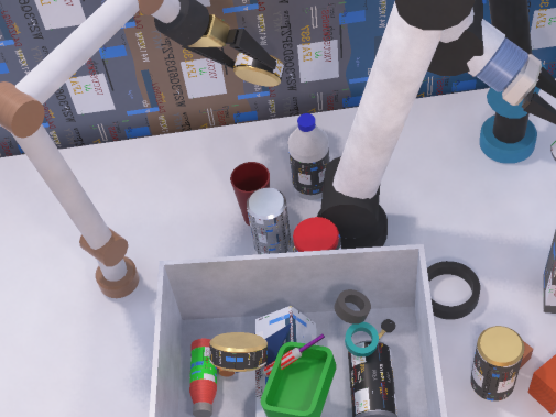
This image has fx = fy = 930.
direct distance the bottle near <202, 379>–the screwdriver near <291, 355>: 0.17 m.
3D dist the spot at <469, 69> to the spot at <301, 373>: 0.50 m.
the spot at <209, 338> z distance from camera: 1.52 m.
